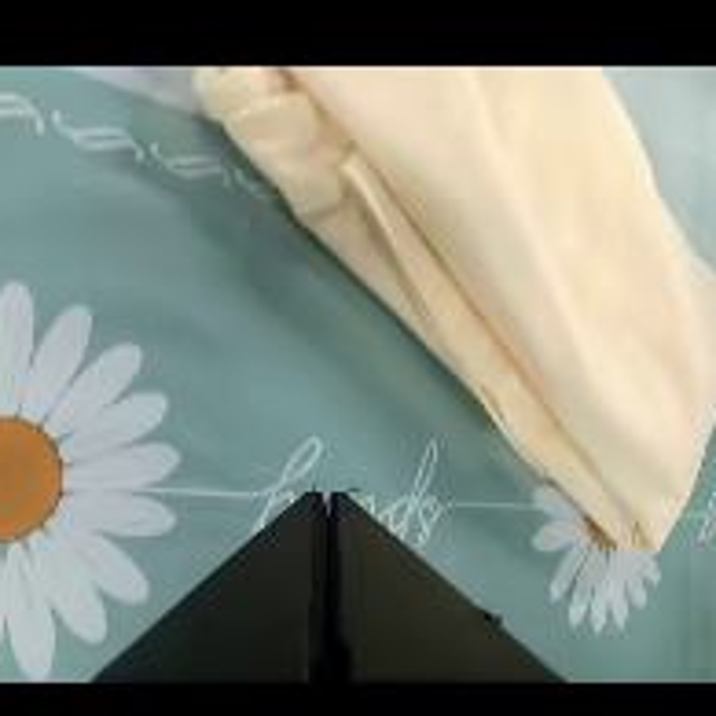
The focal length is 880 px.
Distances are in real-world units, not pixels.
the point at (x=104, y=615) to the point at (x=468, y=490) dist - 17.6 cm
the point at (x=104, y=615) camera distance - 28.4 cm
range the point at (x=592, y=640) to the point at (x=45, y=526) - 29.5 cm
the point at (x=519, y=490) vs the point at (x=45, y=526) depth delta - 14.6 cm
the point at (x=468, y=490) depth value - 39.7 cm
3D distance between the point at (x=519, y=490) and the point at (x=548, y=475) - 1.8 cm
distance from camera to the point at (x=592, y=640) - 44.9 cm
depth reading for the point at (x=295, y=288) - 34.2 cm
